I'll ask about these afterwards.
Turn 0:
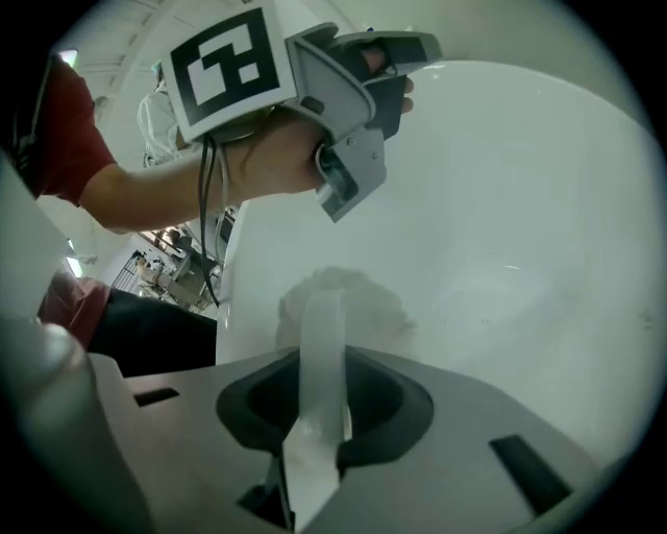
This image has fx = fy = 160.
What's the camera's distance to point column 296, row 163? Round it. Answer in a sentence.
That's 10 centimetres.
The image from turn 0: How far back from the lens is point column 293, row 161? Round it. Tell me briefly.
Depth: 10 centimetres.
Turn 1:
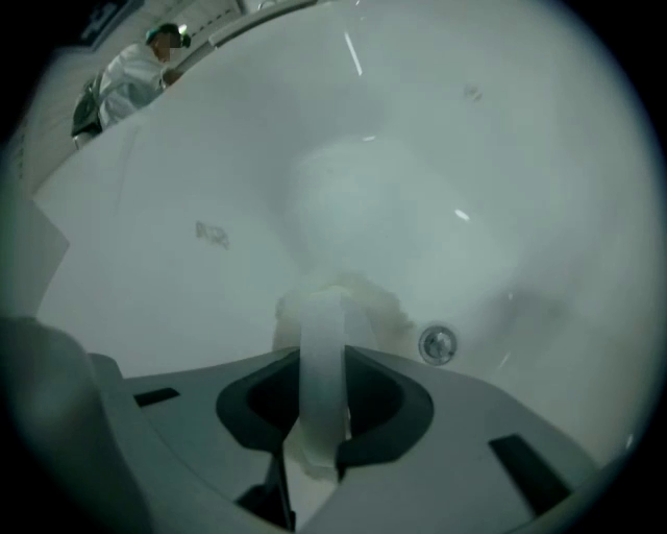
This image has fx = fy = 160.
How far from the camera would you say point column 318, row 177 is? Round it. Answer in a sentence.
It's roughly 47 centimetres from the lens.
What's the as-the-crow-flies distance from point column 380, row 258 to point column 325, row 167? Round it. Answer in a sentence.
They're about 35 centimetres apart.
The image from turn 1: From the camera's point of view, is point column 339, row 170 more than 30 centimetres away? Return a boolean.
True
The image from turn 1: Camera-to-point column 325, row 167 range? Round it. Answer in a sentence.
I'd estimate 47 centimetres.
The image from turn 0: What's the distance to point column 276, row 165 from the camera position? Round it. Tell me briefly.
About 10 centimetres.
